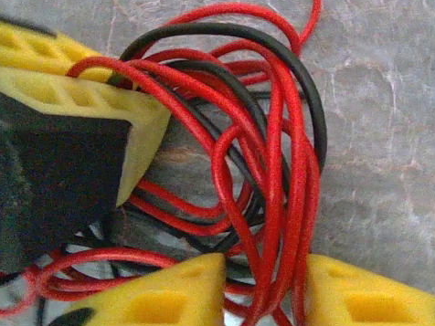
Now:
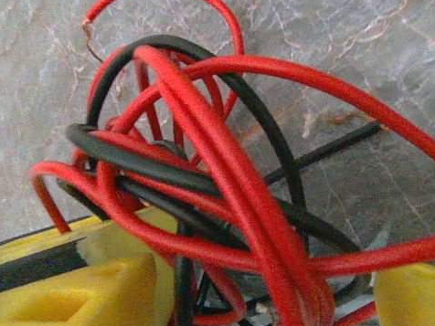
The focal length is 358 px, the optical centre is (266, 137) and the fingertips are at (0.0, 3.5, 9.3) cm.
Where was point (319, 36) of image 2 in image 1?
[343, 138]
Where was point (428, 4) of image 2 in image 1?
[422, 179]
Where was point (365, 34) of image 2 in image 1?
[373, 162]
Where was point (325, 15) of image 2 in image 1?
[356, 129]
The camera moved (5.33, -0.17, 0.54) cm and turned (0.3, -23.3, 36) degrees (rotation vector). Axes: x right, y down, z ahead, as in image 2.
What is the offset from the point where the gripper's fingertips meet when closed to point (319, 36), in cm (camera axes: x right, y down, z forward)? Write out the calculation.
Match in image 1: (343, 138)
Lens distortion: small
Corrected for the turn = (343, 138) rotated by (-0.3, 23.3, -36) degrees = (492, 36)
Disparity in x = 492 − 319 = 173 px
Pixels from centre = 492 − 266 = 226 px
Depth = (focal length × move right − pixels from centre × move ahead) / disparity = (358 × 5.33 − 226 × 0.54) / 173 = (1908.14 − 122.04) / 173 = 1786.1 / 173 = 10.3 cm
Right of the camera = (x − centre x) × depth / focal length = (319 − 266) × 10.3 / 358 = 1.5 cm
Down from the camera = (y − centre y) × depth / focal length = (36 − 137) × 10.3 / 358 = -2.9 cm
Offset = (right, down, depth) − fingertips = (1.5, -2.9, 10.3) − (0.0, 3.5, 9.3) = (1.5, -6.4, 1.0) cm
Between the fingers? no
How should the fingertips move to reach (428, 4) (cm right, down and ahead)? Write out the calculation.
Match in image 1: (422, 179)
Lens distortion: small
Corrected for the turn = (422, 179) rotated by (-0.3, 23.3, -36) degrees = (630, 7)
Disparity in x = 630 − 428 = 202 px
Pixels from centre = 630 − 266 = 364 px
Depth = (focal length × move right − pixels from centre × move ahead) / disparity = (358 × 5.33 − 364 × 0.54) / 202 = (1908.14 − 196.56) / 202 = 1711.58 / 202 = 8.5 cm
Right of the camera = (x − centre x) × depth / focal length = (428 − 266) × 8.5 / 358 = 3.8 cm
Down from the camera = (y − centre y) × depth / focal length = (4 − 137) × 8.5 / 358 = -3.2 cm
Offset = (right, down, depth) − fingertips = (3.8, -3.2, 8.5) − (0.0, 3.5, 9.3) = (3.8, -6.7, -0.8) cm
Between the fingers? no
